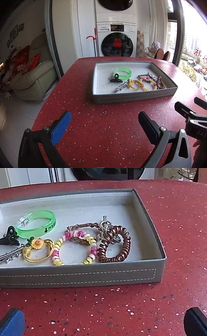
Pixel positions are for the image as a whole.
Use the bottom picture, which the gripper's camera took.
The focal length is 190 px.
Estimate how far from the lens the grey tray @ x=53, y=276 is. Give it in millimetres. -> Roughly 199 mm
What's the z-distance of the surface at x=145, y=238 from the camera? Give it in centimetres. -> Roughly 27 cm
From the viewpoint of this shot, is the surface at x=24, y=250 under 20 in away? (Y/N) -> Y
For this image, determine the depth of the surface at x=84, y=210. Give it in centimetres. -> Roughly 35 cm
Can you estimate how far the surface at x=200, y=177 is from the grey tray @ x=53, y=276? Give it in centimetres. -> Roughly 82 cm
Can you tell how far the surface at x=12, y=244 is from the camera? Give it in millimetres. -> Roughly 275 mm
